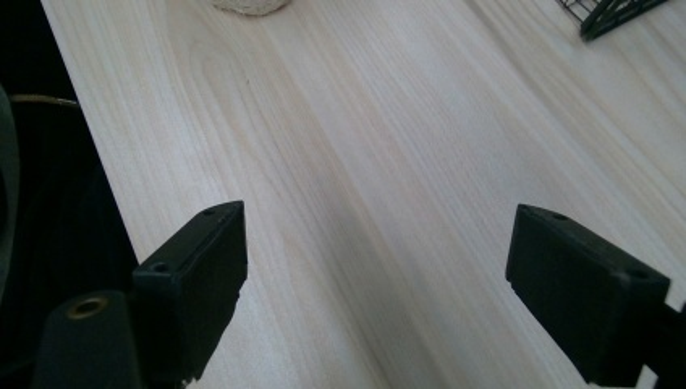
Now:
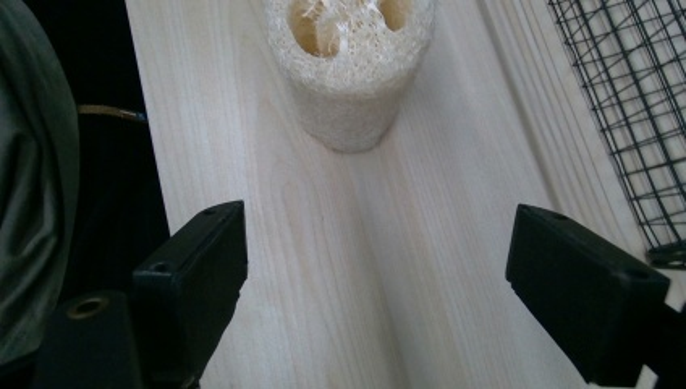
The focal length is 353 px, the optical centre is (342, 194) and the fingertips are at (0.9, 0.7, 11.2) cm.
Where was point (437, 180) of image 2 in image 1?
[357, 19]
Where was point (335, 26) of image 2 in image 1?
out of view
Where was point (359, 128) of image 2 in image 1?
out of view
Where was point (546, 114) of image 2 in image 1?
out of view
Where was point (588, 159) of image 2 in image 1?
out of view
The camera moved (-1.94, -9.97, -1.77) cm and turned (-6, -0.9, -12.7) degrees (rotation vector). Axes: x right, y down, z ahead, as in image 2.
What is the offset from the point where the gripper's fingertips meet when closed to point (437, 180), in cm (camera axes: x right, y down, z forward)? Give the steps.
Same point in image 1: (357, 19)
Lens distortion: small
With the camera's turn undone = (357, 19) rotated by (6, 0.9, 12.7) degrees = (408, -21)
Shift in y = -21 - 180 = -201 px
Pixels from centre = -21 - 194 = -215 px
Depth = (focal length × move down - pixels from centre × move ahead) / shift = (353 × (-9.97) - (-215) × (-1.77)) / (-201) = (-3519.41 - 380.55) / (-201) = -3899.96 / (-201) = 19.4 cm
Right of the camera = (x - centre x) × depth / focal length = (437 - 342) × 19.4 / 353 = 5.2 cm
Down from the camera = (y - centre y) × depth / focal length = (180 - 194) × 19.4 / 353 = -0.8 cm
From the fingertips = (right, down, depth) - fingertips = (5.2, -0.8, 19.4) - (0.9, 0.7, 11.2) = (4.3, -1.5, 8.2) cm
If I closed now, would that point be between the fingertips? no
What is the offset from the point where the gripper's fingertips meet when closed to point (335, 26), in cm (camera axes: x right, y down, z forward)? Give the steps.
Same point in image 1: out of view, so can't triangulate
Depth ≈ 12.5 cm
Right of the camera = (x - centre x) × depth / focal length = (335 - 342) × 12.5 / 353 = -0.2 cm
Down from the camera = (y - centre y) × depth / focal length = (26 - 194) × 12.5 / 353 = -5.9 cm
From the fingertips = (right, down, depth) - fingertips = (-0.2, -5.9, 12.5) - (0.9, 0.7, 11.2) = (-1.1, -6.6, 1.3) cm
If I closed now, would that point be between the fingertips? no
